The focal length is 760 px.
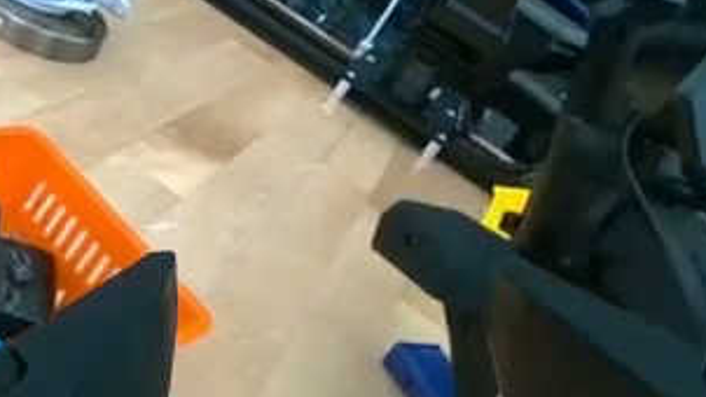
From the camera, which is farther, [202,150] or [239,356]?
[202,150]

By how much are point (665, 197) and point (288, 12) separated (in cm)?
58.6

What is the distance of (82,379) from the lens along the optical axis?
0.067 metres

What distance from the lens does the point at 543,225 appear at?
0.372 m

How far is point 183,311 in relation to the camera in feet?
0.862

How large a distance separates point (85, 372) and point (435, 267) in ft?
0.892

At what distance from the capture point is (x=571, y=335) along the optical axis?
8.5 cm

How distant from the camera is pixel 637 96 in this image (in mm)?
338

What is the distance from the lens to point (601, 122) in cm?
35.4

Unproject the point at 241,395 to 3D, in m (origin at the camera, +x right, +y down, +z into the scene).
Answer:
(-0.050, 0.086, 0.332)

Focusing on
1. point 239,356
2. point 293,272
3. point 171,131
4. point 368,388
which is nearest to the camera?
point 239,356

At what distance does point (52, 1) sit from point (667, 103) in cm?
36.6

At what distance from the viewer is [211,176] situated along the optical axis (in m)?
0.477

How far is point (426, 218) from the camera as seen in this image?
1.144ft

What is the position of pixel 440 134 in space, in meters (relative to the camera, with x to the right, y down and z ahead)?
(0.084, -0.065, 0.770)

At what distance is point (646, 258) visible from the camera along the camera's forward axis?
33.2 centimetres

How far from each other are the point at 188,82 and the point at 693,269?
0.384 meters

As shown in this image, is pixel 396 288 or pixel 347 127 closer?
pixel 396 288

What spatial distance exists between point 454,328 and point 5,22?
33.1 cm

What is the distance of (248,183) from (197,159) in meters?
0.038

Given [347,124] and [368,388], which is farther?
[347,124]

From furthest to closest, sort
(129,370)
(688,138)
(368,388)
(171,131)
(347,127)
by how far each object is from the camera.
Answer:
(347,127)
(171,131)
(368,388)
(688,138)
(129,370)

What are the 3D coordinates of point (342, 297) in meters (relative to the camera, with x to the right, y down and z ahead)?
(-0.008, 0.058, 0.451)
